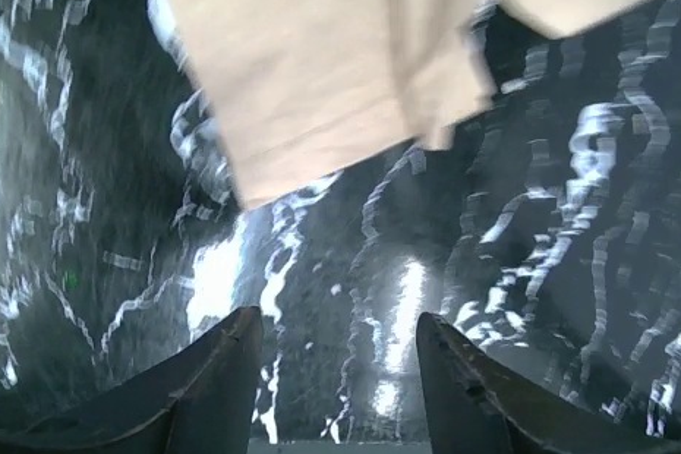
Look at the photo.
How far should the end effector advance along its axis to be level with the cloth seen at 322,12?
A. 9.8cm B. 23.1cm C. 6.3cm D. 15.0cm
D.

